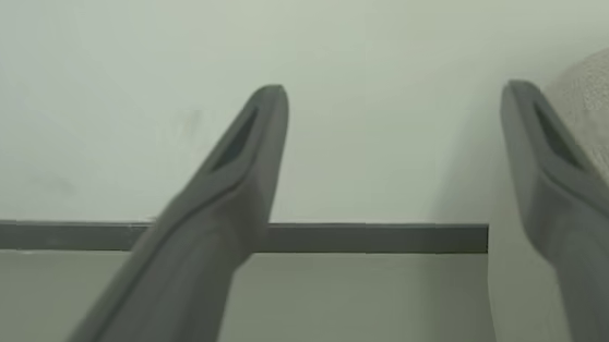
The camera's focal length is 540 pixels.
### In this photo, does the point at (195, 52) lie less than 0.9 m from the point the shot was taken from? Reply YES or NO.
YES

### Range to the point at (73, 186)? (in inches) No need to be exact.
about 25 in

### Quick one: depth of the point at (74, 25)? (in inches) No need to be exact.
about 19 in

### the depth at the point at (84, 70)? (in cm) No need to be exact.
about 51 cm

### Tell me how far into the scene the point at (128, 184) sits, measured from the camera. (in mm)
about 610 mm

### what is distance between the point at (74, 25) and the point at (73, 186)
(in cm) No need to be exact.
about 21 cm

